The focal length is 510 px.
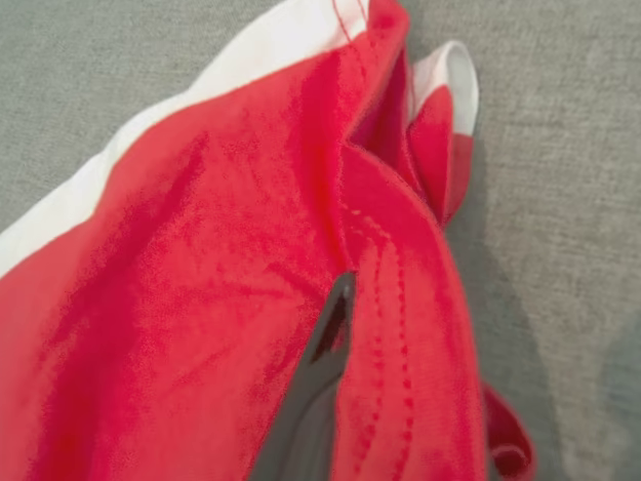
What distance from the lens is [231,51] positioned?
14.7 cm

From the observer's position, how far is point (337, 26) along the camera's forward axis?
12.7cm

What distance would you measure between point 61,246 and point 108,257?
0.088 feet

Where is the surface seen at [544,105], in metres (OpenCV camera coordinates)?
(0.044, -0.027, 0.098)

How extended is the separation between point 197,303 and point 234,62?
68 millimetres

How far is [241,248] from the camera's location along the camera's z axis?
124 millimetres

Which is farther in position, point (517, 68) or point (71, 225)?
point (71, 225)

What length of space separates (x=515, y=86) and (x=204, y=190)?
77 mm

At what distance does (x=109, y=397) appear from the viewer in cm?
13.7

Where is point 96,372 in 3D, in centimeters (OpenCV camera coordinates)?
(-5.9, 3.5, 13.8)

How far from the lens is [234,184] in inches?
5.00

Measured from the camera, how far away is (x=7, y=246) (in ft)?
0.576

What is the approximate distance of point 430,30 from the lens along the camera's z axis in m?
0.117

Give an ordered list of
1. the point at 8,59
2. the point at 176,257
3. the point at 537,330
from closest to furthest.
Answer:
the point at 537,330, the point at 176,257, the point at 8,59

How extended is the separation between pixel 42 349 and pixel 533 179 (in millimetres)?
128

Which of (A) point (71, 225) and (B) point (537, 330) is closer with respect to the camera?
(B) point (537, 330)

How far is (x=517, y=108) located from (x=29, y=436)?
5.67 inches

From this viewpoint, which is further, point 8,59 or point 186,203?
point 8,59

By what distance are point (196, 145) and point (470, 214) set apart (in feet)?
0.239

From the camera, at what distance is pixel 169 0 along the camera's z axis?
17.6 centimetres

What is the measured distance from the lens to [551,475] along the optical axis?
0.079 m

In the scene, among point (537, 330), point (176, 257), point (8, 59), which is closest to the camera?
point (537, 330)

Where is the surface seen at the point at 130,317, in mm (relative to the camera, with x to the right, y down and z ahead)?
(-50, 20, 137)
